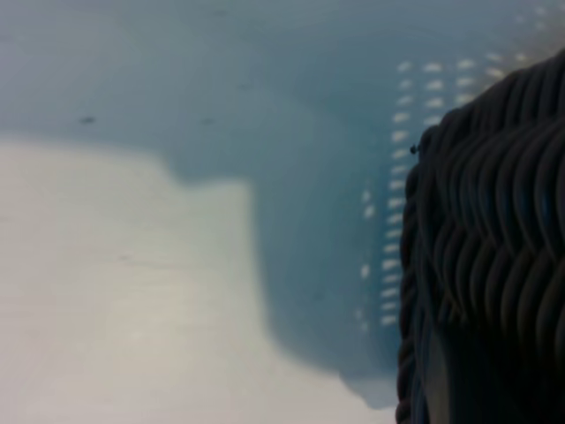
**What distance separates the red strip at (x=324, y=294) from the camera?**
red strip not visible

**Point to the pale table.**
(x=116, y=301)

